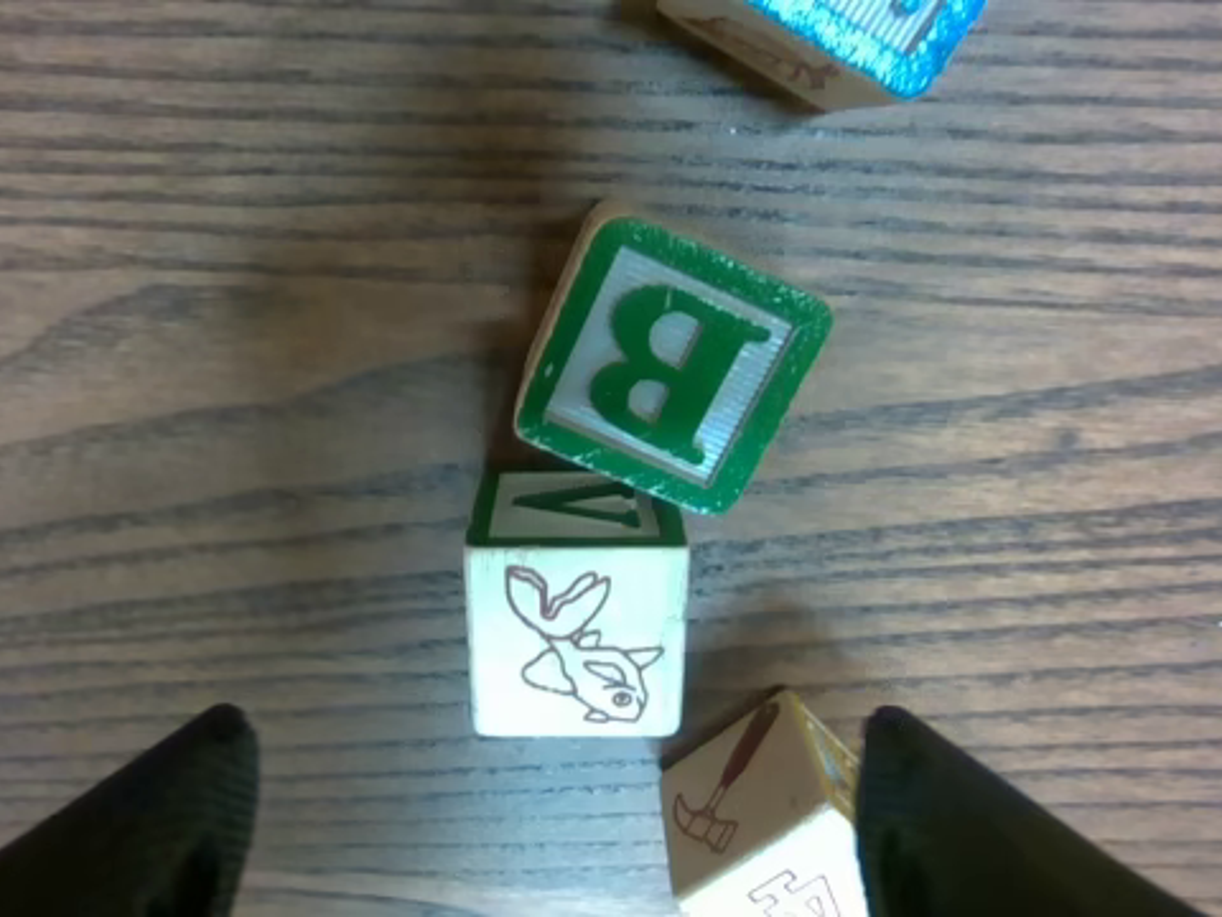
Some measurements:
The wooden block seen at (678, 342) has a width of 3.0 cm.
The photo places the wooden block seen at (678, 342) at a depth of 9.6 cm.
